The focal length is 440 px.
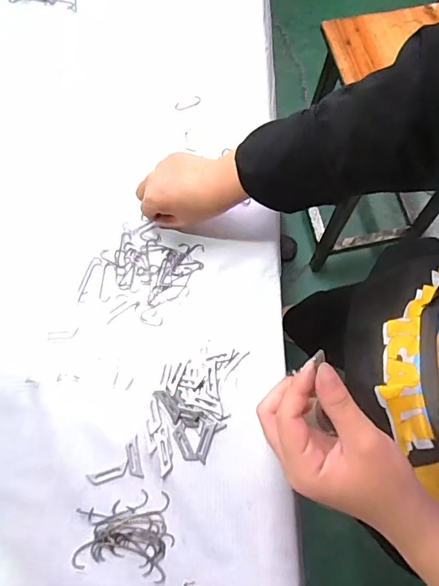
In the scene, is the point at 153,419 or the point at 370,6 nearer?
the point at 153,419

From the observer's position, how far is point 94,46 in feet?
1.94

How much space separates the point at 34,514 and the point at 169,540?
119 millimetres

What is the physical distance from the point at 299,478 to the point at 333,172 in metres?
0.24

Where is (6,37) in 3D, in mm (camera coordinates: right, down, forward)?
(-286, -345, 576)

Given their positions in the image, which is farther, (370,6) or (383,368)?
(370,6)

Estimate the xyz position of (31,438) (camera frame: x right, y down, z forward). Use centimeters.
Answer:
(-16.8, 12.8, 44.2)

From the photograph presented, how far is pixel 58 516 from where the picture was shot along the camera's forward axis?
425 mm

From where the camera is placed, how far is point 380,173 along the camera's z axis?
357 mm

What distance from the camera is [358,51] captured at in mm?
728

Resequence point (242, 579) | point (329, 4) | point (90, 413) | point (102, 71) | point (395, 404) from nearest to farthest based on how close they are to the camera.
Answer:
point (395, 404) → point (242, 579) → point (90, 413) → point (102, 71) → point (329, 4)

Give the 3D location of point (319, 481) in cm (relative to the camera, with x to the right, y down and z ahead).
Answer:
(5.9, 10.7, 26.8)

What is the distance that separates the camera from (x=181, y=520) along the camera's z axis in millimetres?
418

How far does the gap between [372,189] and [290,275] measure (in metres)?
0.88

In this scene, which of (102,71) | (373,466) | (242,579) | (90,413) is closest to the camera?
(373,466)

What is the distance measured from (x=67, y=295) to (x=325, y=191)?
279 millimetres

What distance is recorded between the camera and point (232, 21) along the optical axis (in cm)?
61.8

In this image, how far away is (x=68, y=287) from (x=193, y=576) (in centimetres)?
28.2

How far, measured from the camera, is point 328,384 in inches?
10.69

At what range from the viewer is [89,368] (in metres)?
0.45

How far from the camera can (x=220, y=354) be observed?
0.45 m

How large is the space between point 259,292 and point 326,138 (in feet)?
0.60

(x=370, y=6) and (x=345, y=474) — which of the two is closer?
(x=345, y=474)
